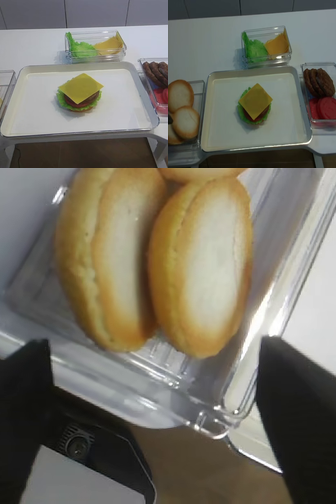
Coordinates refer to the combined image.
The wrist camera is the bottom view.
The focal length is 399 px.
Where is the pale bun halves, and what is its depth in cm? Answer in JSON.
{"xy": [158, 259], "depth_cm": 17.8}
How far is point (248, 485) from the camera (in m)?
1.217
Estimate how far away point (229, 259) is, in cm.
21.8
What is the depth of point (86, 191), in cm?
15.4
